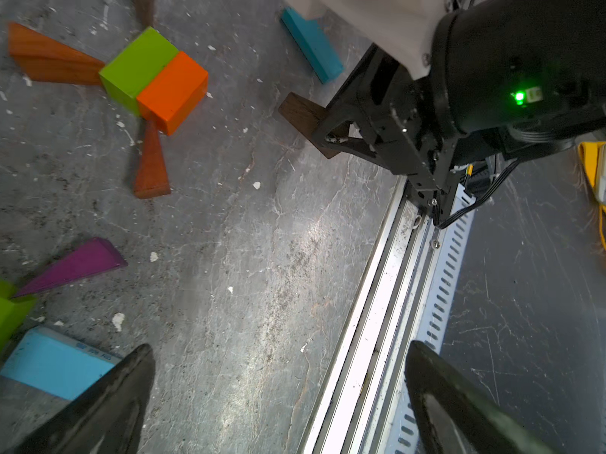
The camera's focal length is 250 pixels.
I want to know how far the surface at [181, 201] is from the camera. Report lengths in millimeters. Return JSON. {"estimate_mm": 220}
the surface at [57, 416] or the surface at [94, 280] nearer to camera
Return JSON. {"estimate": "surface at [57, 416]"}
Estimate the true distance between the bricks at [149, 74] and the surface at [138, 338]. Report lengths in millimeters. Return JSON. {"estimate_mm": 201}
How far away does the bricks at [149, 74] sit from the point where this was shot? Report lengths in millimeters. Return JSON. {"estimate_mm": 193}
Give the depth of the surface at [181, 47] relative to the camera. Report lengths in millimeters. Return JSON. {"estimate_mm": 235}
